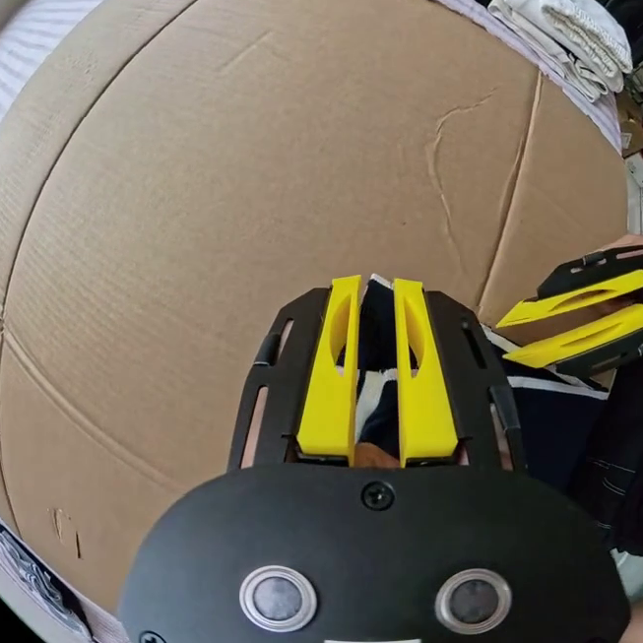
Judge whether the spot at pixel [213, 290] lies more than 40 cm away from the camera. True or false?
false
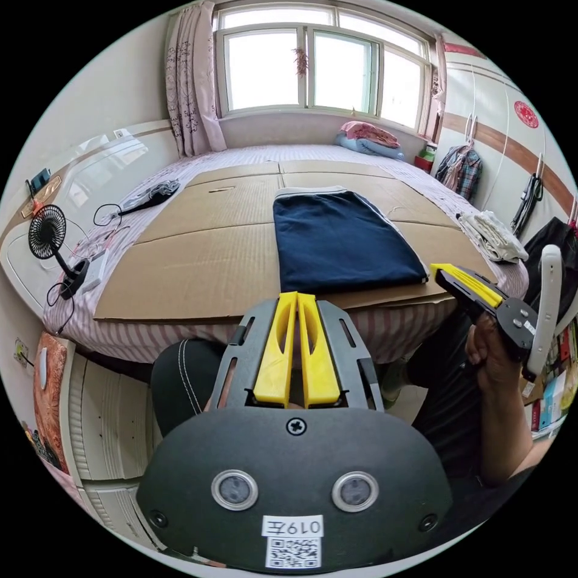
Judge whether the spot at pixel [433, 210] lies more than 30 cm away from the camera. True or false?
true
